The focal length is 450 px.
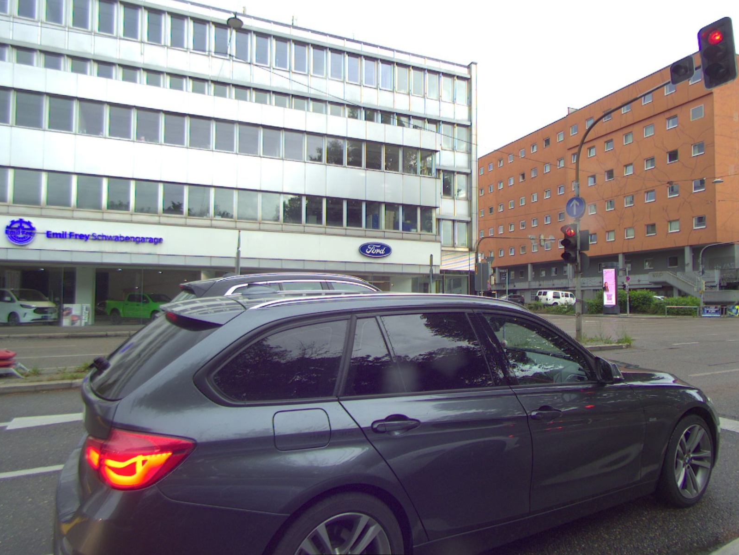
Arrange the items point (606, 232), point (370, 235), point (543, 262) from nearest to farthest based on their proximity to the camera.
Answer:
point (370, 235), point (606, 232), point (543, 262)

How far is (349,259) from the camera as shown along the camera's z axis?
2667 cm

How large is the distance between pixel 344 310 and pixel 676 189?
206 ft

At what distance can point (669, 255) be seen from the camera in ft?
190

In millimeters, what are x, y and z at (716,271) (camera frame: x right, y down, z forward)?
(39106, -607, 51882)

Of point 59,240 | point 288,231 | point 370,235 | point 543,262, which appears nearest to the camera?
point 59,240

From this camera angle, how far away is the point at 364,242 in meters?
26.9

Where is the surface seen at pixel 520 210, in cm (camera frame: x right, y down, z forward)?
(2542, -1076, 7703)

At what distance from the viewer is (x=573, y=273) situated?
70186 millimetres

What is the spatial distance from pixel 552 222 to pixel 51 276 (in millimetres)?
64180

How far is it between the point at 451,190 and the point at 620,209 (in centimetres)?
3688

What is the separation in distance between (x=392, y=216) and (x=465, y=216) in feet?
27.5

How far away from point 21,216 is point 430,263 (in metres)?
21.5

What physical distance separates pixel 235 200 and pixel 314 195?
4797 millimetres

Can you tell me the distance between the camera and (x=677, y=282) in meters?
50.0

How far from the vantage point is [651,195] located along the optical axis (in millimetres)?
55771

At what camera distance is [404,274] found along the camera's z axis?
1254 inches

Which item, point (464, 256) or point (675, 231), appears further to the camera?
point (675, 231)

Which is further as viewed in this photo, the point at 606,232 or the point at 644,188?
the point at 606,232

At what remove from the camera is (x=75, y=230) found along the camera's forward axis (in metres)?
21.3

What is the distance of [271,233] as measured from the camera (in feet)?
81.7

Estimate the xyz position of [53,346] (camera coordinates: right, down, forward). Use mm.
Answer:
(-8628, 1796, 12272)

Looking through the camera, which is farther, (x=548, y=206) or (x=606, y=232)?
(x=548, y=206)
